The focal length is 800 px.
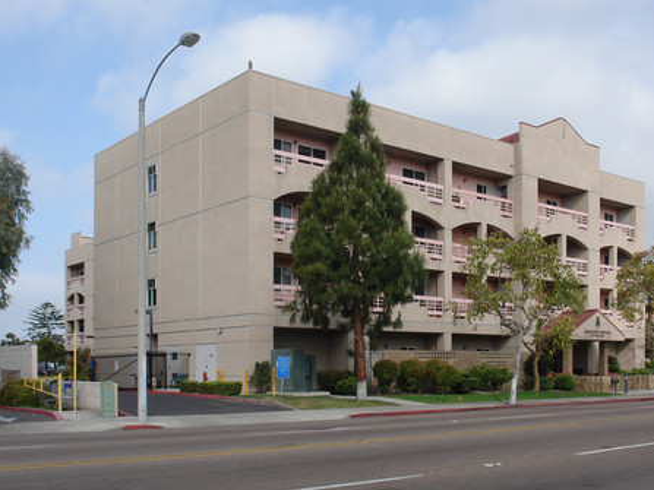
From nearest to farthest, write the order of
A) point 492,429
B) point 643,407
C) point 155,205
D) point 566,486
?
point 566,486 < point 492,429 < point 643,407 < point 155,205

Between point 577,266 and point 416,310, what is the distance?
1489 centimetres

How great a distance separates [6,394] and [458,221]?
79.4ft

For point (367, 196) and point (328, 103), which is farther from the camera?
point (328, 103)

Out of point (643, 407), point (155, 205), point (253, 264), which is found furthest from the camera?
point (155, 205)

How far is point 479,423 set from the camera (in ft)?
70.3

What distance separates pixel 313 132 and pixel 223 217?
6.07 m

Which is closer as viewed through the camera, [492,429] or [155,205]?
[492,429]

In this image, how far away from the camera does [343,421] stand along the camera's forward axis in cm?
2412

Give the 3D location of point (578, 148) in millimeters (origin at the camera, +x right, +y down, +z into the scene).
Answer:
(16090, -6184, 50101)

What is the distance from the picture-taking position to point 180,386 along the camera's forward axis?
36589mm

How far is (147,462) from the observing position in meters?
12.9

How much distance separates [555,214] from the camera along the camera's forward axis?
47863mm

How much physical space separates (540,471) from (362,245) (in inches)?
777

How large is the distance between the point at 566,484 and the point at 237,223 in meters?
26.8

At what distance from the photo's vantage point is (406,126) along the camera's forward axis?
40991mm

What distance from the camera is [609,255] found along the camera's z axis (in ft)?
177

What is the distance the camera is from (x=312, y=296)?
105ft

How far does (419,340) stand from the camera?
42605mm

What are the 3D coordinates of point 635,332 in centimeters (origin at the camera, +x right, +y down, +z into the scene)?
(2093, 595, 5280)

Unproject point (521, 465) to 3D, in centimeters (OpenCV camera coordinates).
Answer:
(305, 347, 1232)

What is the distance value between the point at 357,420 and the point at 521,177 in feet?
82.8

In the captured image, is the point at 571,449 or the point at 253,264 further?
the point at 253,264
